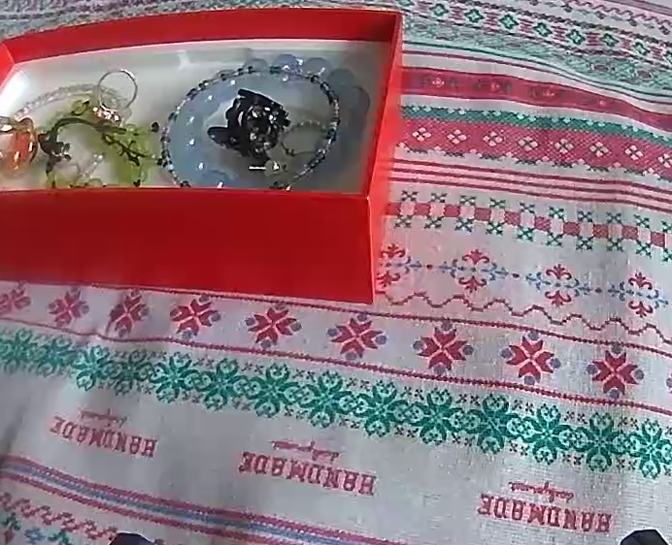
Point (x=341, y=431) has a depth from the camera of 0.177 m.
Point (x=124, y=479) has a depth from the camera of 0.176 m.
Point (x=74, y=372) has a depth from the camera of 0.197 m.
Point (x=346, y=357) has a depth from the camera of 0.191 m.
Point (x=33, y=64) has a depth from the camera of 0.236 m.
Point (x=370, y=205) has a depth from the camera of 0.166 m.
